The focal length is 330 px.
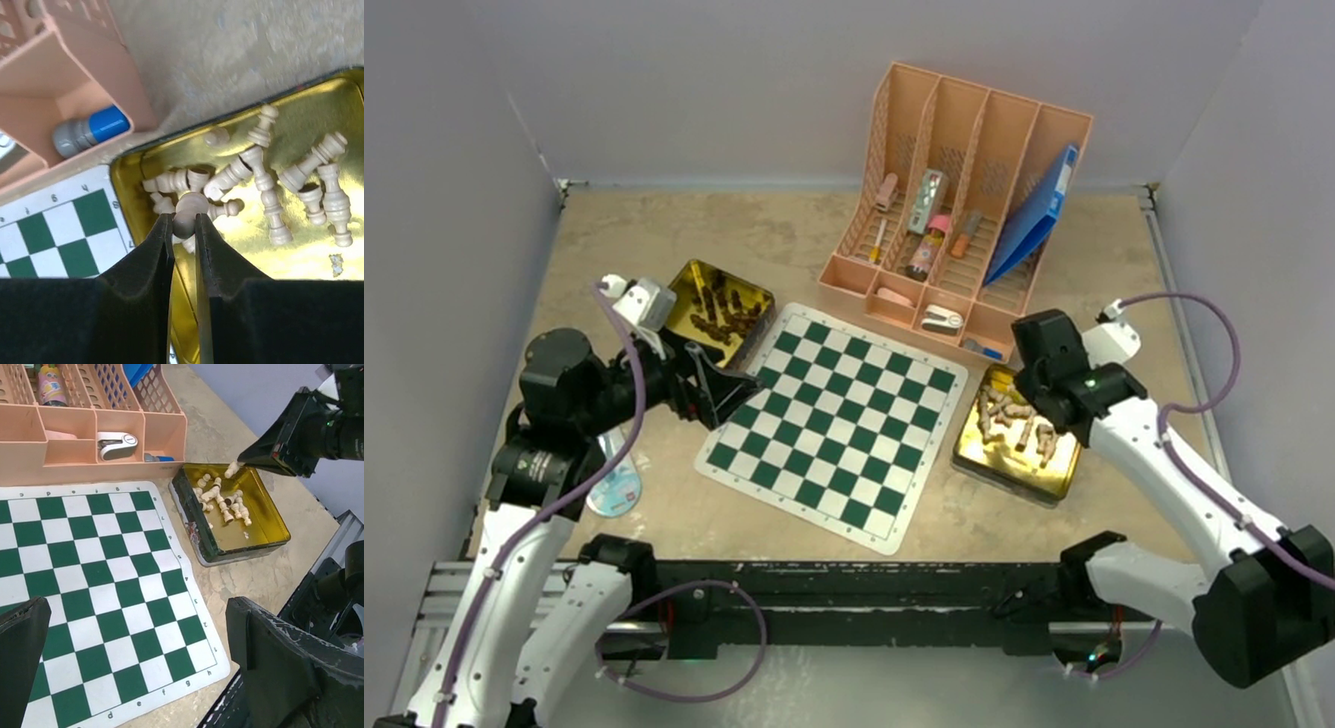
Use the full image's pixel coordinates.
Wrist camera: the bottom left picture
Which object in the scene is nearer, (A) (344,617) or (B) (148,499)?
(B) (148,499)

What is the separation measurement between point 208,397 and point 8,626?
0.791m

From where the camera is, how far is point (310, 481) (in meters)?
0.836

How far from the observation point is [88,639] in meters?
0.391

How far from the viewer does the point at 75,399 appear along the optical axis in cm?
50.0

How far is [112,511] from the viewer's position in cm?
49.8

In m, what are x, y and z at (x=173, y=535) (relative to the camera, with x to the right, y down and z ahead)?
(-0.015, -0.017, 0.532)

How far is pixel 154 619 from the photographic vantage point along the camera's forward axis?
0.446 m

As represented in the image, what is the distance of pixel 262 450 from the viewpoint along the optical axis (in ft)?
1.550

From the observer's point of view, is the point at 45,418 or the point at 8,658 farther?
the point at 45,418

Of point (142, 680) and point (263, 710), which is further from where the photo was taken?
point (142, 680)

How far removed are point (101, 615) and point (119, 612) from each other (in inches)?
1.00

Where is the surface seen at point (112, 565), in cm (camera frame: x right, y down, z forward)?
(-9.8, 2.8, 45.3)

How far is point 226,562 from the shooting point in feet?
1.826

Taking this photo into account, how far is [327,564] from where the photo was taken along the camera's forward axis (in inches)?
26.52

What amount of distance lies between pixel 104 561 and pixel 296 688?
1.289ft

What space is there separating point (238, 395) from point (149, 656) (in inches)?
26.99
